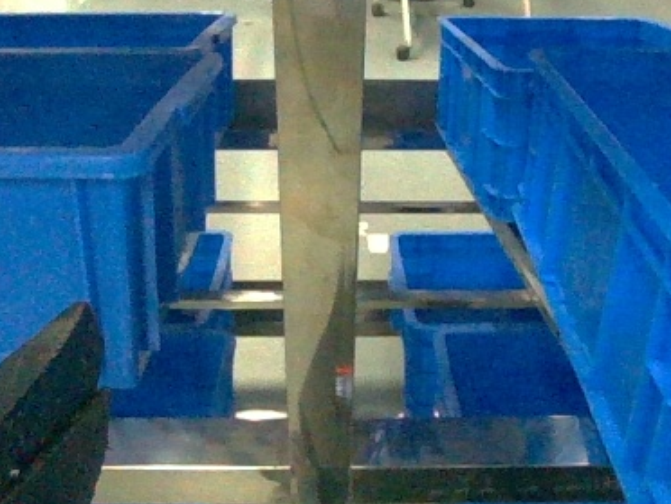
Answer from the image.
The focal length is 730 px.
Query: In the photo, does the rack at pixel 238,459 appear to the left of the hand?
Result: Yep
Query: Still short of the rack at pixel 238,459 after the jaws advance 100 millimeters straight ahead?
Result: Yep
